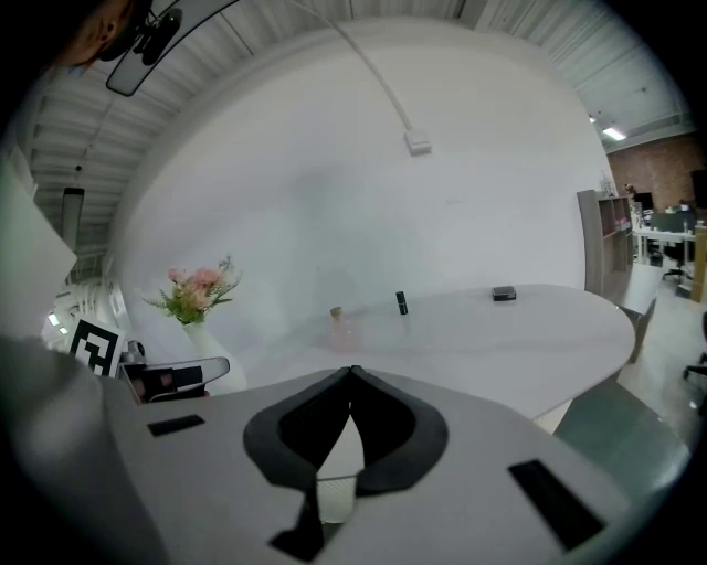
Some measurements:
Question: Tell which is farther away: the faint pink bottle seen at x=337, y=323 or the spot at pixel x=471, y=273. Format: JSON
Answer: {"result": "spot at pixel x=471, y=273"}

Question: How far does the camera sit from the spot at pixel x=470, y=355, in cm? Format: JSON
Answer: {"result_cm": 24.9}

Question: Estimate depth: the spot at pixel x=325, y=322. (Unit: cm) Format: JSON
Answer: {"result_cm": 63.2}

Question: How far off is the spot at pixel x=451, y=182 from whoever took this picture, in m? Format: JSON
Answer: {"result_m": 0.525}

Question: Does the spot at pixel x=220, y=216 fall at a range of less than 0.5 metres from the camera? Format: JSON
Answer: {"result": false}

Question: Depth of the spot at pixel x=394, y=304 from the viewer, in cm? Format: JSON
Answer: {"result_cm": 60.7}

